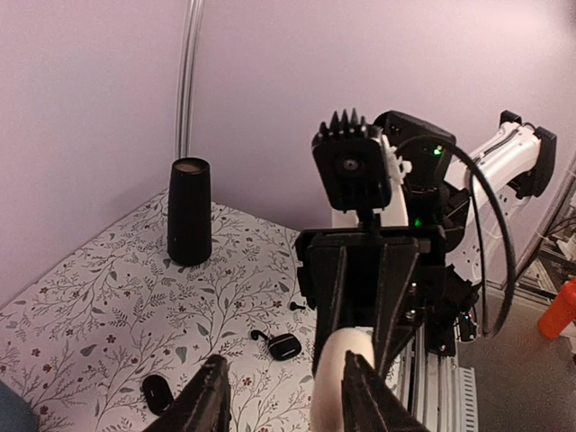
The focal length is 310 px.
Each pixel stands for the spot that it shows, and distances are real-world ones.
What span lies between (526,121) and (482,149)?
0.376 m

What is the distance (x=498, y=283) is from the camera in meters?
0.714

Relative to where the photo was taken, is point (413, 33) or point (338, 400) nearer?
point (338, 400)

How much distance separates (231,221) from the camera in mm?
784

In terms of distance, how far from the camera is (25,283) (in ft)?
1.470

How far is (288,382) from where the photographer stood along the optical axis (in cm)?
43.2

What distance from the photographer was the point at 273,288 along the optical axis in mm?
609

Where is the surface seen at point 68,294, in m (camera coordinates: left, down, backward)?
(0.412, 0.158, -0.472)

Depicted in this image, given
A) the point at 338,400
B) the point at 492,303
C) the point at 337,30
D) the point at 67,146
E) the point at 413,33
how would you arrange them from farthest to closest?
the point at 492,303, the point at 337,30, the point at 413,33, the point at 67,146, the point at 338,400

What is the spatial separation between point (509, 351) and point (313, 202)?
0.624m

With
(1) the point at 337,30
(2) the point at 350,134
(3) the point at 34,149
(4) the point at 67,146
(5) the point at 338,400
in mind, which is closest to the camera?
(5) the point at 338,400

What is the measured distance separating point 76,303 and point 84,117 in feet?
1.175

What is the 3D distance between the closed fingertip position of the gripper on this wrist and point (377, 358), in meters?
0.054

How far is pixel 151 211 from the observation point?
755 millimetres

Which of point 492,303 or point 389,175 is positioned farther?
point 492,303

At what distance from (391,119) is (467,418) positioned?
20.34 inches

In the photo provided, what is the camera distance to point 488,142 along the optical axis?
0.336 metres

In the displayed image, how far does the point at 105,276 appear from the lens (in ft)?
1.761

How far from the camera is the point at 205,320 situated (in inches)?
20.03

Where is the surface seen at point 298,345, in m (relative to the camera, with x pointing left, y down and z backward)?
(-0.022, 0.222, -0.480)

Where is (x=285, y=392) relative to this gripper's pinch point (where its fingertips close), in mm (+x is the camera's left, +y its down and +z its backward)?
(-1, 225, -322)

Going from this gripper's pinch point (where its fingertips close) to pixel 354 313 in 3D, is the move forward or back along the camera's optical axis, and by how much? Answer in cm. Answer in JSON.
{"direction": "forward", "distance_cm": 7.9}

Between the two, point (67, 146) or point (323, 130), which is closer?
point (323, 130)

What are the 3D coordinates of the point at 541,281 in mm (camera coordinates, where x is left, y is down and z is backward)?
(-871, 235, -774)

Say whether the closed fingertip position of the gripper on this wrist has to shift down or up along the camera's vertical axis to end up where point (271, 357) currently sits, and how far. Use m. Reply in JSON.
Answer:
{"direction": "down", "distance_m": 0.189}

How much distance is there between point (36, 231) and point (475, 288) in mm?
838

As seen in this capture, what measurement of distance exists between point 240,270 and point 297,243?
454mm
